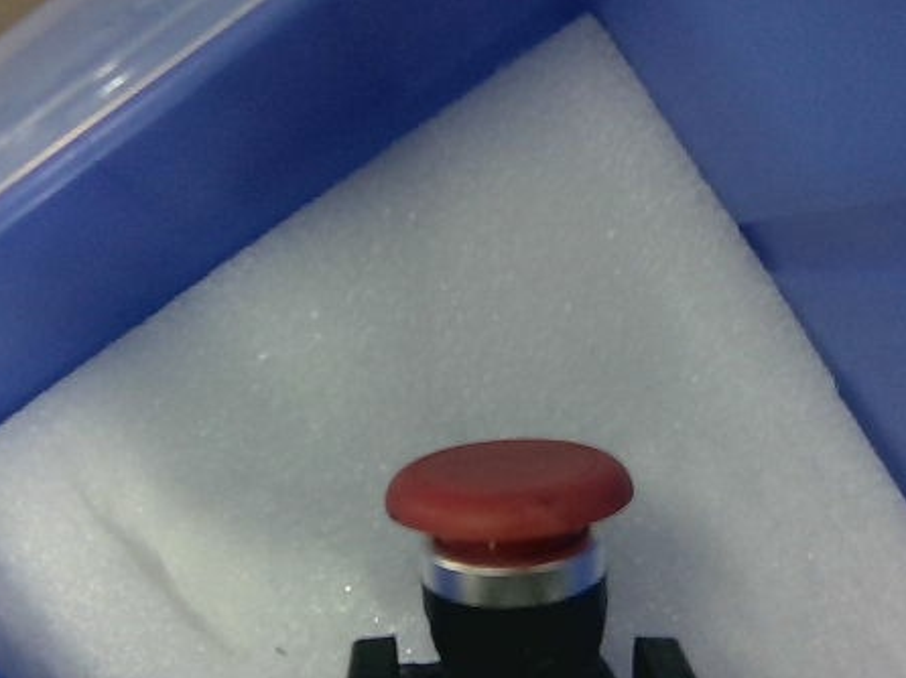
how long the red button located at (496, 502) is? No need to be exact.
4cm.
